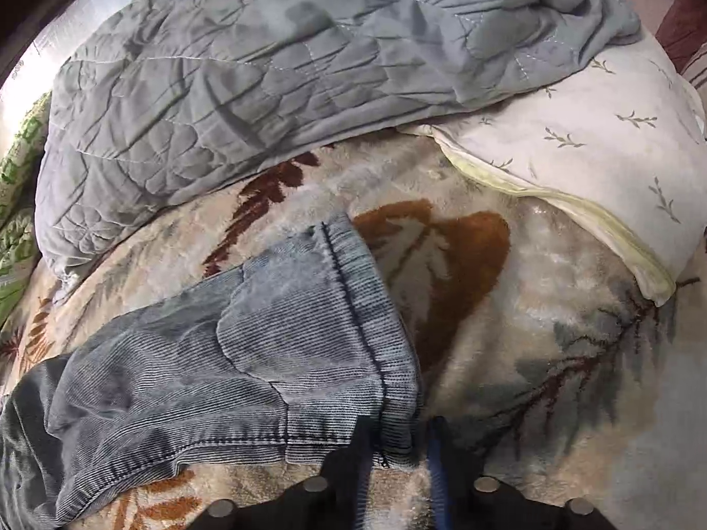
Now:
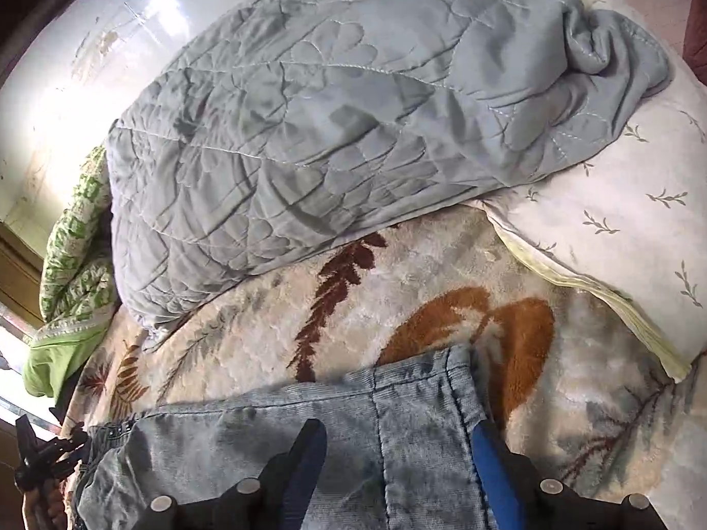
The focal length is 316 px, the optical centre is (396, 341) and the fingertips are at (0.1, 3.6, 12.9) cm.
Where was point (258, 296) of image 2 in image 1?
[171, 224]
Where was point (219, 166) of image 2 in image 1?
[157, 72]
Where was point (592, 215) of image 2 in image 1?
[554, 131]
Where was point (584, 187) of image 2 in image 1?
[546, 108]
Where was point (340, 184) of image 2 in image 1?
[279, 85]
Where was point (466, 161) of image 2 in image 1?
[420, 70]
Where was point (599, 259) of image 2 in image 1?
[562, 170]
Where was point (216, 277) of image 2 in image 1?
[131, 202]
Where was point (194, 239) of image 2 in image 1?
[114, 153]
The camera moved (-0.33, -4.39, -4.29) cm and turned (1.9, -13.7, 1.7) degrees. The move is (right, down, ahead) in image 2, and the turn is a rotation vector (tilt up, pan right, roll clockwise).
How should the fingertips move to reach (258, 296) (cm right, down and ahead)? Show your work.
In image 1: (171, 224)
Lens distortion: too large to triangulate
Depth: about 29.5 cm
Right of the camera: about -13.9 cm
Down from the camera: about -4.5 cm
Offset = (right, down, depth) - fingertips = (-13.9, -4.5, 29.5) - (0.1, 3.6, 12.9) = (-14.0, -8.1, 16.6) cm
Between the fingers? no
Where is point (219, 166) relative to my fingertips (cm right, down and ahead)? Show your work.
In image 1: (157, 72)
Lens distortion: too large to triangulate
Depth: about 19.7 cm
Right of the camera: about -14.4 cm
Down from the camera: about -14.3 cm
Offset = (right, down, depth) - fingertips = (-14.4, -14.3, 19.7) - (0.1, 3.6, 12.9) = (-14.5, -17.9, 6.8) cm
Between the fingers? no
